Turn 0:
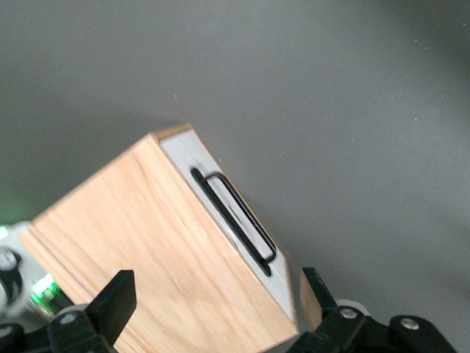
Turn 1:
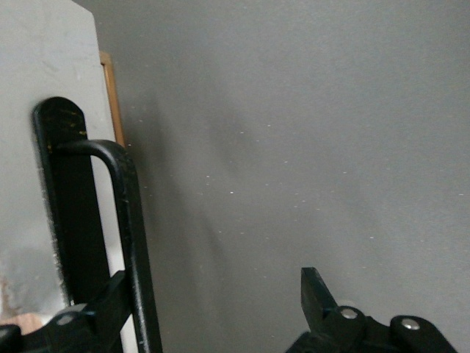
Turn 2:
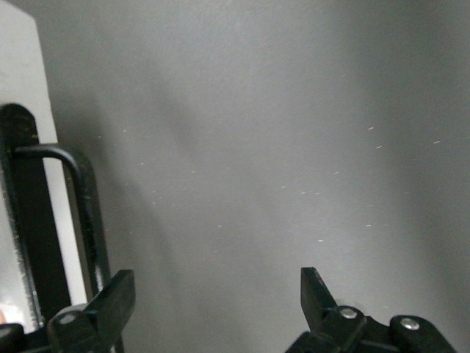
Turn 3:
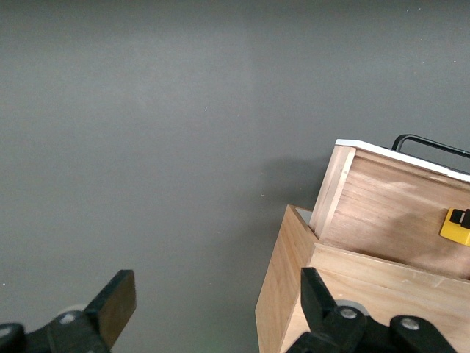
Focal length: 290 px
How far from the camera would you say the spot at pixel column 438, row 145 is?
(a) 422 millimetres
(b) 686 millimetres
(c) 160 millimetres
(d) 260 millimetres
a
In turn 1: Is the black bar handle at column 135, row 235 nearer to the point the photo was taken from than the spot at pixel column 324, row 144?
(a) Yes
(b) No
a
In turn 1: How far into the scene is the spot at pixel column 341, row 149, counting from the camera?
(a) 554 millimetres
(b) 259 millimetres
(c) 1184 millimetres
b
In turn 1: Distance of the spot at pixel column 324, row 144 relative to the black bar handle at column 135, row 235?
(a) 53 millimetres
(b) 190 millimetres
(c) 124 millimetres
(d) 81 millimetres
b
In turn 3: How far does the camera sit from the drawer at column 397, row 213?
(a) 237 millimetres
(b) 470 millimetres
b
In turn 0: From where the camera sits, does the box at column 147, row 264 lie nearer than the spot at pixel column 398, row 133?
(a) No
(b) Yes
b
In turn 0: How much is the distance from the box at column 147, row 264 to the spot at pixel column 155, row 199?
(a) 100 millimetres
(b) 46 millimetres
a
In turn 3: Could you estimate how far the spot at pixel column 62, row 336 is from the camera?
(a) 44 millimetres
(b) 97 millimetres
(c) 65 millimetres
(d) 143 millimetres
b
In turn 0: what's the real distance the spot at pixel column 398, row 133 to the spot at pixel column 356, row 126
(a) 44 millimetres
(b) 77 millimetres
b
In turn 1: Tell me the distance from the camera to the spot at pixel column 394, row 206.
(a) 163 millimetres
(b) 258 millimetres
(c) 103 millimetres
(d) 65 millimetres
b
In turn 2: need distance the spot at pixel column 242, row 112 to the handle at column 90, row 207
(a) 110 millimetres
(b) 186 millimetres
b
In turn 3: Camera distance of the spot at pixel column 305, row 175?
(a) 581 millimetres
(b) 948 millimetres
a
